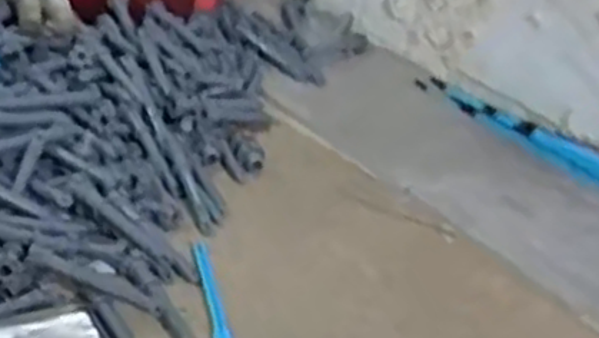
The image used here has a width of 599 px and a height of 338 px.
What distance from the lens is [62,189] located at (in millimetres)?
640

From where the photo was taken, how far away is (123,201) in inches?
26.29

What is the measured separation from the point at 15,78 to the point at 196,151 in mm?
164

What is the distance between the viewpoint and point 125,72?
78.1 centimetres

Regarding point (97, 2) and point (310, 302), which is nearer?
point (310, 302)

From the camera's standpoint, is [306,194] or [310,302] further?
[306,194]

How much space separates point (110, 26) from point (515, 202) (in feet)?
1.278

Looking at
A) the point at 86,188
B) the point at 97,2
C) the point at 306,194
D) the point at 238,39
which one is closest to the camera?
the point at 86,188

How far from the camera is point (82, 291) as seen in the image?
23.46 inches

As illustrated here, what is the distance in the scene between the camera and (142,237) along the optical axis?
646 millimetres

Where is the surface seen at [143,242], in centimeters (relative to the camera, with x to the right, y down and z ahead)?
(-11.1, 5.2, 64.2)

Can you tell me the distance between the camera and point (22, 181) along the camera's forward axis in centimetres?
65.9

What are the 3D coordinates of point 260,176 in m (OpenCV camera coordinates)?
(-0.032, 0.007, 0.755)

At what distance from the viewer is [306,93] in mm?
908

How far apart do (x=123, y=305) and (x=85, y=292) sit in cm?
3.0

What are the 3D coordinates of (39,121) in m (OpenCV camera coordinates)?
(-0.210, -0.039, 0.724)

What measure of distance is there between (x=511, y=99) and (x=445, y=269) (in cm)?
26.5

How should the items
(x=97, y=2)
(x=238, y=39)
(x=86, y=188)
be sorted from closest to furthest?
(x=86, y=188)
(x=97, y=2)
(x=238, y=39)

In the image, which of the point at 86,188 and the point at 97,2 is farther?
the point at 97,2

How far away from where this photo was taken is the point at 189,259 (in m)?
0.648

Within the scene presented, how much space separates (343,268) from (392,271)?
35 millimetres

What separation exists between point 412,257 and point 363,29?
1.325 ft

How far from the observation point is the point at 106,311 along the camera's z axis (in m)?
0.582
